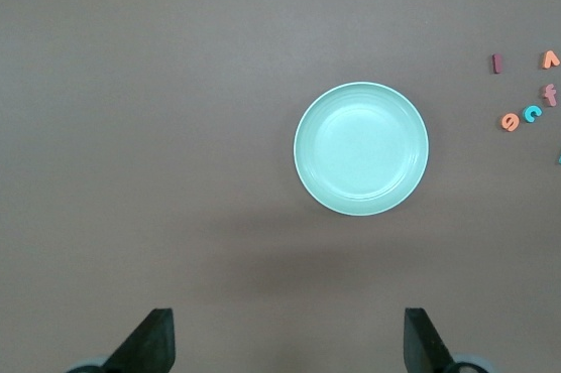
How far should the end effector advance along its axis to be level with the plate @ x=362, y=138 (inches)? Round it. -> 17 inches in the pointing direction.
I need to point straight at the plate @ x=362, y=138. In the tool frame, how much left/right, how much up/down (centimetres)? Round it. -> The gripper should go 8 centimetres right and 7 centimetres up.
